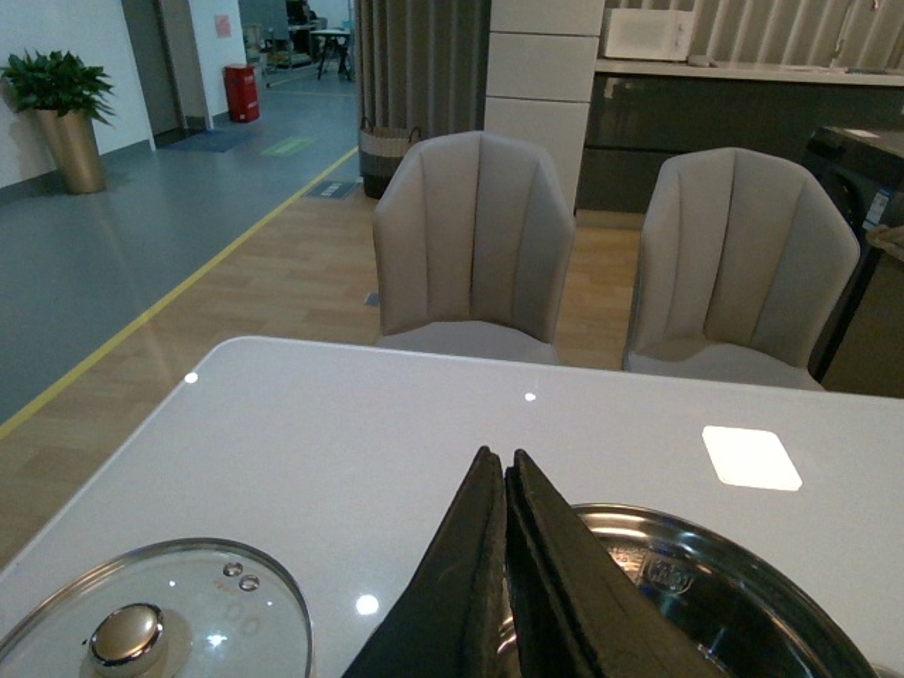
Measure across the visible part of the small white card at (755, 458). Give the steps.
Physical span ~ 9.2 cm
Edges: (709, 454), (792, 462)
Span in pixels = sqrt((792 - 709)**2 + (462 - 454)**2) = 83 px
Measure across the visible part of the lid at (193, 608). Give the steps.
Physical span ~ 21.6 cm
Edges: (37, 608), (305, 608)
Span in pixels = 305 - 37 = 268 px
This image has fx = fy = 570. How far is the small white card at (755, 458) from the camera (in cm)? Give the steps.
Depth = focal length * physical span / span in pixels = 570 * 9.2 / 83 = 63.2 cm
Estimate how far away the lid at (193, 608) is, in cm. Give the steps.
Depth = focal length * physical span / span in pixels = 570 * 21.6 / 268 = 45.9 cm
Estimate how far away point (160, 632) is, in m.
0.38
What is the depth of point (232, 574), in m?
0.49
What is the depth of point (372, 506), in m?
0.57
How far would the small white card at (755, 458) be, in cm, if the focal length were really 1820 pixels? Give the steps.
Depth = focal length * physical span / span in pixels = 1820 * 9.2 / 83 = 201.7 cm
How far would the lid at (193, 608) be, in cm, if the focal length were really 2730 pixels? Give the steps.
Depth = focal length * physical span / span in pixels = 2730 * 21.6 / 268 = 220.0 cm
